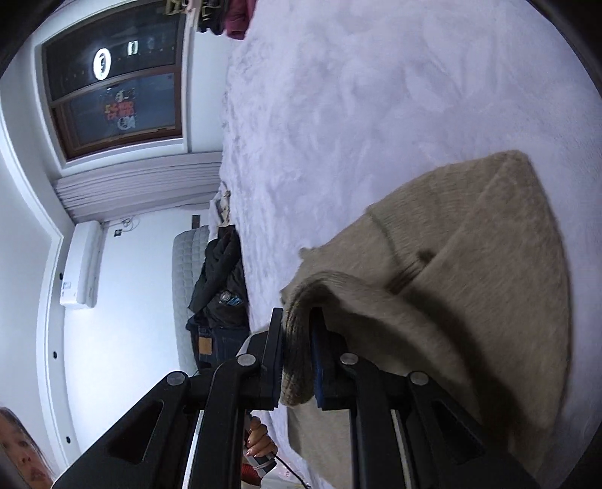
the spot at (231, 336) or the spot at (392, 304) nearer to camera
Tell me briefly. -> That's the spot at (392, 304).
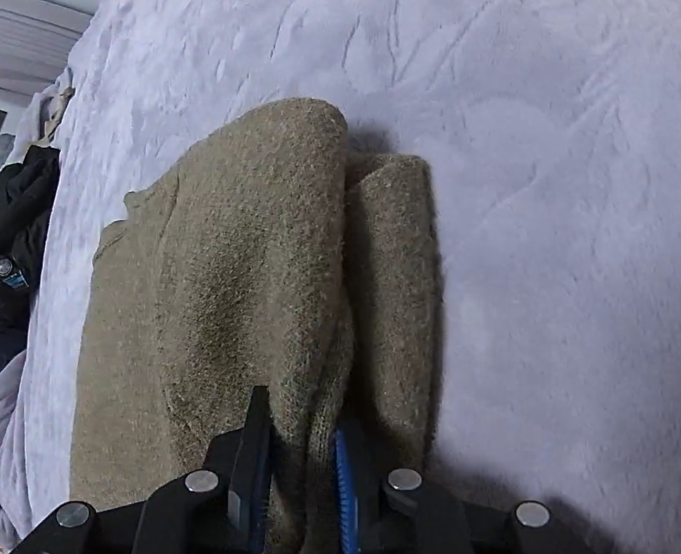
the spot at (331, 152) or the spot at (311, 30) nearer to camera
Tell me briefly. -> That's the spot at (331, 152).
